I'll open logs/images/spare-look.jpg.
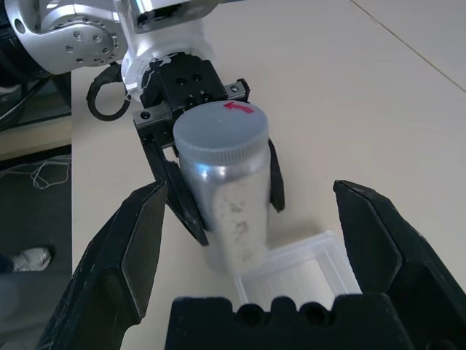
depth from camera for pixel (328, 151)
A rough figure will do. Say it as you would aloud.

thirty-nine centimetres

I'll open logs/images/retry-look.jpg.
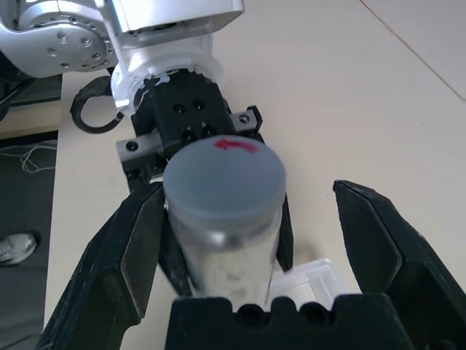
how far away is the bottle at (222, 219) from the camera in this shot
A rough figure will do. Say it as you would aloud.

eleven centimetres

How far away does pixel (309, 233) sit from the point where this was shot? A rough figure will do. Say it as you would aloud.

thirty-one centimetres

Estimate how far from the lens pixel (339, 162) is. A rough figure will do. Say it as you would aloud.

thirty-seven centimetres

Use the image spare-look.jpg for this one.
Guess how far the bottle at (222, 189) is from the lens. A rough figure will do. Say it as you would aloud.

fifteen centimetres

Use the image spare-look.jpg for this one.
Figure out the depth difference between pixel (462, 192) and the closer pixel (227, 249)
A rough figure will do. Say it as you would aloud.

seventeen centimetres

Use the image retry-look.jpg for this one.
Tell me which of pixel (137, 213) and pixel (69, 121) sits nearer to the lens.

pixel (137, 213)

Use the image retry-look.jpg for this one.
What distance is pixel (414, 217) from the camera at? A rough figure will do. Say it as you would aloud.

thirty-three centimetres

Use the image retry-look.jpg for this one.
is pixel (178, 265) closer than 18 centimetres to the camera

yes

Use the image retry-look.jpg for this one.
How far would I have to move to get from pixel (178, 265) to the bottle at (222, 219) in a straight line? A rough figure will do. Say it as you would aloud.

five centimetres

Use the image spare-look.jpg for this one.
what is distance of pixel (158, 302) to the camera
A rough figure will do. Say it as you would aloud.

twenty-seven centimetres

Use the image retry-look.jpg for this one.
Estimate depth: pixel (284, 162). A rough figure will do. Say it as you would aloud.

thirty-seven centimetres

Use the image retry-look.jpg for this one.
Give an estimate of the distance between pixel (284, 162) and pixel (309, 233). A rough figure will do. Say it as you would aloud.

ten centimetres

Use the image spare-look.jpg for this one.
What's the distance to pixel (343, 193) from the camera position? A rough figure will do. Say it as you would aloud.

eleven centimetres

